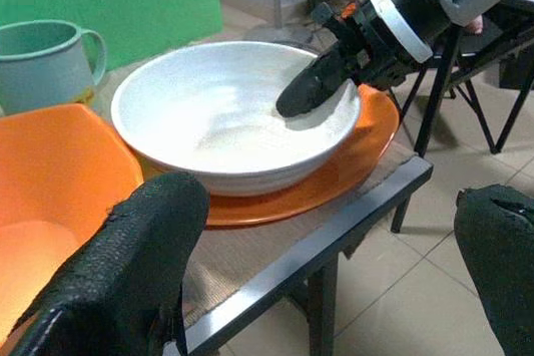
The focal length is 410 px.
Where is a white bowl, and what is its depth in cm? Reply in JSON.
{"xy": [195, 110], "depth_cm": 34.1}
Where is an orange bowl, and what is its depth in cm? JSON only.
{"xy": [51, 169], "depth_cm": 27.2}
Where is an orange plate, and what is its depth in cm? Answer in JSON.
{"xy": [356, 159], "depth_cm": 33.0}
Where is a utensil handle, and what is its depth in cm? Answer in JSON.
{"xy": [102, 50], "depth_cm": 41.2}
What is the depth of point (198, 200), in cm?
9.1
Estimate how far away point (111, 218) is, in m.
0.071
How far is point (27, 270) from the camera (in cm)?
25.3
